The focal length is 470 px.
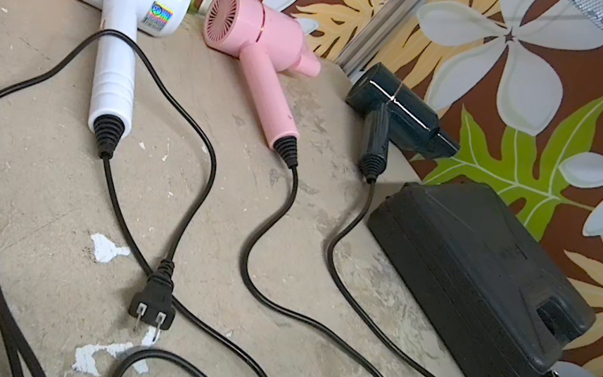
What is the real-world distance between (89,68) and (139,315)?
0.743 feet

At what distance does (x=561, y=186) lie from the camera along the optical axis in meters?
0.734

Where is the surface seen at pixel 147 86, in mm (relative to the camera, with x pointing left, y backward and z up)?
(148, -432, 92)

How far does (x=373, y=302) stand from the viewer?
47.8 centimetres

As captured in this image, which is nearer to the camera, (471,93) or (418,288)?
(418,288)

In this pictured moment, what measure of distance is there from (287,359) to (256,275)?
2.52 inches

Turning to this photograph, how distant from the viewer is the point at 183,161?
1.324ft

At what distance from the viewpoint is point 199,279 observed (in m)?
0.336

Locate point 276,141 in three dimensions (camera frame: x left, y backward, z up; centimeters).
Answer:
(3.0, -50.8, 4.6)

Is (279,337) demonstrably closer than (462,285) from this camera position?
Yes

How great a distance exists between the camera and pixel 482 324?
494 mm

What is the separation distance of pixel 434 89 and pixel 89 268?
2.241 feet

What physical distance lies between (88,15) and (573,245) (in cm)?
65.0

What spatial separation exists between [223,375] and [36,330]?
0.408 ft

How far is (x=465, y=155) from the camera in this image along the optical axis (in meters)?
0.808

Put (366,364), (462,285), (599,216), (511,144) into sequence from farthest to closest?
(511,144) > (599,216) > (462,285) > (366,364)

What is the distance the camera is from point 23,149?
28.5 cm

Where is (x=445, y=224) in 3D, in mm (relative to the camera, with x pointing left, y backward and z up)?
(-128, -521, -33)

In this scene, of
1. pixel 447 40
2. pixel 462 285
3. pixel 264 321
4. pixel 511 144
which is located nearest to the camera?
pixel 264 321

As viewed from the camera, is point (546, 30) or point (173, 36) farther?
point (546, 30)

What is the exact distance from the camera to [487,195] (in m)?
0.668

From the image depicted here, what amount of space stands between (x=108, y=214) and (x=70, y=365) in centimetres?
10.6

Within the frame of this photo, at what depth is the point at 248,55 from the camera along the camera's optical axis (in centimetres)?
55.8
